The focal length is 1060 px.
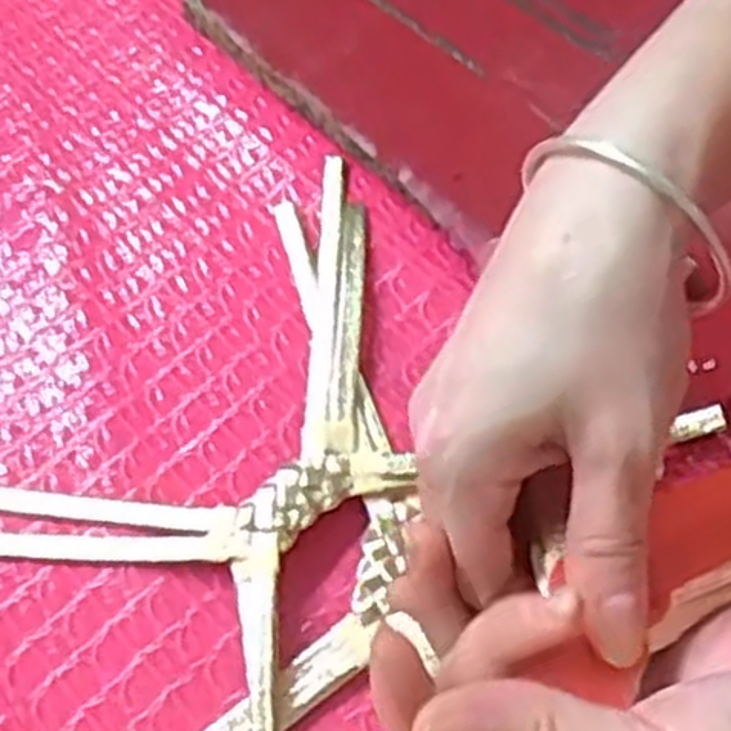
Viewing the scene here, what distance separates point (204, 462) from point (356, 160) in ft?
0.506

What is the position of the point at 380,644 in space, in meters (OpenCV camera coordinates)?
(0.003, 0.063, 0.242)

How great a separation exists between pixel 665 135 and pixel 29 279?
0.298 meters

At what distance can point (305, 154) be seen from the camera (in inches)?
18.72

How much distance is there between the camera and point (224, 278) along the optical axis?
45.2cm

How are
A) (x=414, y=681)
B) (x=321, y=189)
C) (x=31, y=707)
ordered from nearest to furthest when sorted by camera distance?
(x=414, y=681) → (x=31, y=707) → (x=321, y=189)

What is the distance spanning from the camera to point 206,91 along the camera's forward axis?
49.8 centimetres

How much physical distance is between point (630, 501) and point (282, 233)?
0.248 metres

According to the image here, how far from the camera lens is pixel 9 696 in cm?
36.9

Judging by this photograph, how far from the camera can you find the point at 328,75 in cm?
46.9

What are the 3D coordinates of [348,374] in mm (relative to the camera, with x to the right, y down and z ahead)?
(-7, 4, 419)

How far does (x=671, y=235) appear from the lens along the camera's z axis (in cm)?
23.7

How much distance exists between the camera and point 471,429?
0.802 ft

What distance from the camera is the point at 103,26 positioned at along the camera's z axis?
513 millimetres

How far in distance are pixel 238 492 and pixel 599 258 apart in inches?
8.34

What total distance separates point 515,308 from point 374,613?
0.575 ft

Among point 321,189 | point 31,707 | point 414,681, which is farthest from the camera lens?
point 321,189

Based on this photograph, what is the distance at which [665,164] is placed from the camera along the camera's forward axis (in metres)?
0.239

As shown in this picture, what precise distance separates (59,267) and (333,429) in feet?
0.474

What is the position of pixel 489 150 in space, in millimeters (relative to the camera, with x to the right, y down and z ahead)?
(53, -92, 458)

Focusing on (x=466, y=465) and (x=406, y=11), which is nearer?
(x=466, y=465)

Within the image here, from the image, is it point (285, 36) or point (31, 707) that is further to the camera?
point (285, 36)

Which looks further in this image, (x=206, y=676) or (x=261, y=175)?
(x=261, y=175)
